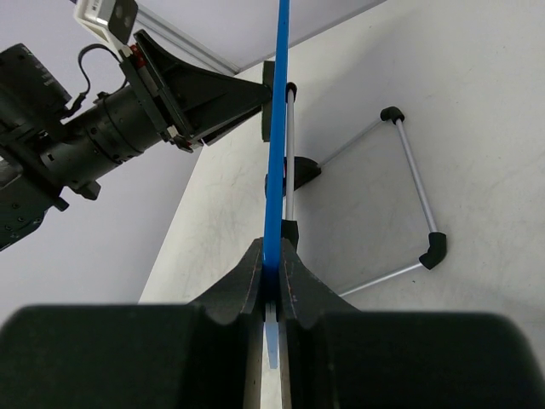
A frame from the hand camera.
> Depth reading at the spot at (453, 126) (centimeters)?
25.0
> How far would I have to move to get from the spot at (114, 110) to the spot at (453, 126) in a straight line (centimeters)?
27.8
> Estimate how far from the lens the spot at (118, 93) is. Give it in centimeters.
29.2
